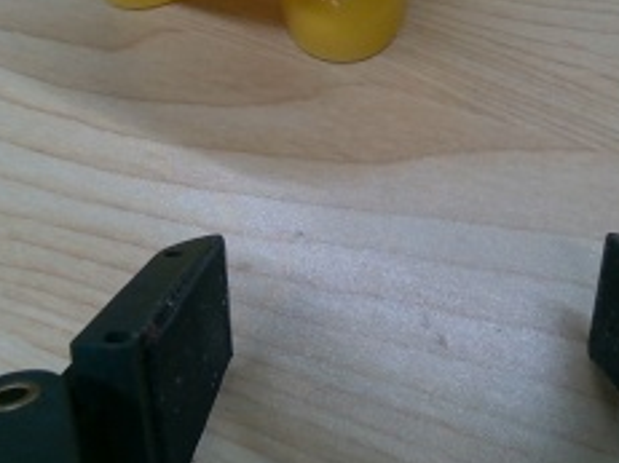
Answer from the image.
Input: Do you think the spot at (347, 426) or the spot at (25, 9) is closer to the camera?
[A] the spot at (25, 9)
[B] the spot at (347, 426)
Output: B
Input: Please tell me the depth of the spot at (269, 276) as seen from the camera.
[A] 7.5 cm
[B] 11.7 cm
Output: B
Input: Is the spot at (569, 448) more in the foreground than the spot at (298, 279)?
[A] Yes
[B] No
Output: A
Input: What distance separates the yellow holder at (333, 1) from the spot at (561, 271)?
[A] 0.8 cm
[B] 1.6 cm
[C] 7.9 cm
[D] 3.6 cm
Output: C
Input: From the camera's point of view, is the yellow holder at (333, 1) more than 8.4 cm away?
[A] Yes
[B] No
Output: A
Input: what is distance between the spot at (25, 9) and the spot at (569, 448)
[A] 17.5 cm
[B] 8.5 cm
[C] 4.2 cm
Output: A
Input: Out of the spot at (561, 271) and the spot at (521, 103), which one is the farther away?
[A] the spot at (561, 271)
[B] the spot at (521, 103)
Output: B
